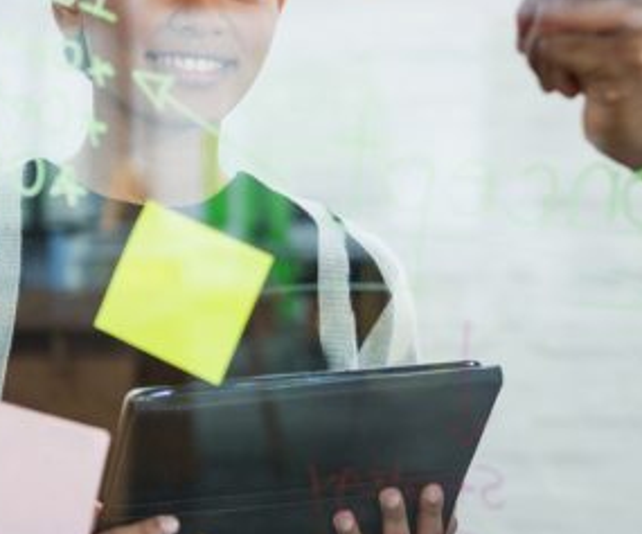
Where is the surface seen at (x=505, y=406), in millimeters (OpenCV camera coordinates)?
(134, 101, 1211)

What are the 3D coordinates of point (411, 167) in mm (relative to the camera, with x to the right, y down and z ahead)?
(65, -72, 1205)

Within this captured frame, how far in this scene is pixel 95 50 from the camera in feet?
4.00

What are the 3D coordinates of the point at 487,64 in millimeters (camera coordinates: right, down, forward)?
(120, -146, 1193)

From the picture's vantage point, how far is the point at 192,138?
1216 mm

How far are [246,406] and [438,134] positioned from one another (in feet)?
0.79

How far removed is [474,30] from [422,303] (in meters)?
0.20

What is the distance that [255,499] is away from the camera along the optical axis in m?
1.20

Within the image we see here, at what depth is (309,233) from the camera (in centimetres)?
122

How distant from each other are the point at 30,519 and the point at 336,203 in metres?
0.32

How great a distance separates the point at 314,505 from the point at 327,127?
0.27 metres

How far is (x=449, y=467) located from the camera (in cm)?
121

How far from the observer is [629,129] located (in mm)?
1131

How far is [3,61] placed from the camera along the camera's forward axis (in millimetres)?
1243

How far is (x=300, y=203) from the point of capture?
4.00 feet

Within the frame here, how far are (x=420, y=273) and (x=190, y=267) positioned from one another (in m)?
0.17

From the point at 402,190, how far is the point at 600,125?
156 mm

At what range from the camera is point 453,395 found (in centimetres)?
119
